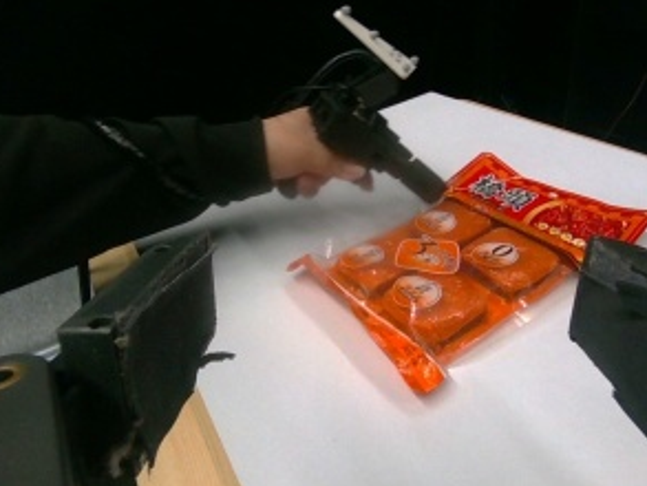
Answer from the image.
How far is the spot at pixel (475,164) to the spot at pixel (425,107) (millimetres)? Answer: Roughly 267 millimeters in a straight line.
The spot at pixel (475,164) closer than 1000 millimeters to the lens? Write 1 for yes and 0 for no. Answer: 1
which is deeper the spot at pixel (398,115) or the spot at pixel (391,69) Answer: The spot at pixel (398,115) is more distant.
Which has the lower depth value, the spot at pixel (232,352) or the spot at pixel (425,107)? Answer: Closer: the spot at pixel (232,352)
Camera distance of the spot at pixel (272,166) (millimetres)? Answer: Depth: 424 millimeters.
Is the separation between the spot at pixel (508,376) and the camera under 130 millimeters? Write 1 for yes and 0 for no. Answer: 0
